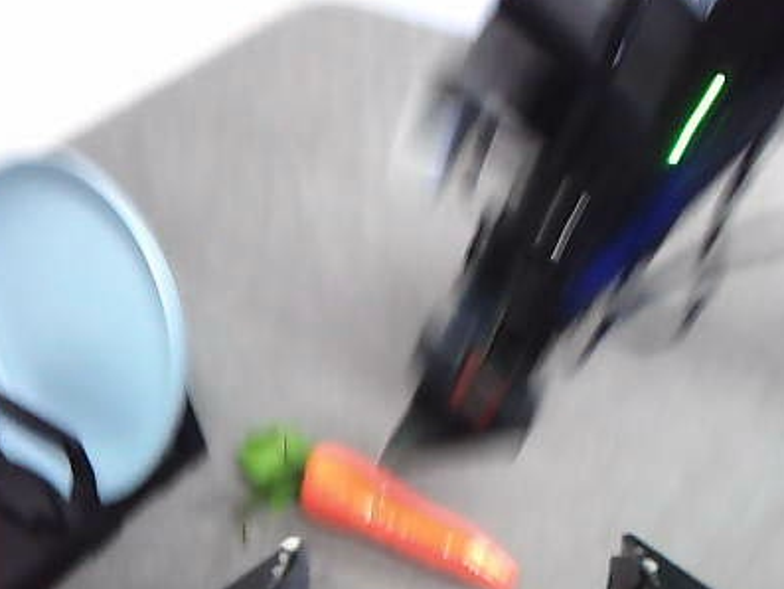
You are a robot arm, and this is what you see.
the carrot width (real)	0.04 m
the carrot depth from viewpoint	0.52 m
approx. length of the carrot	0.18 m
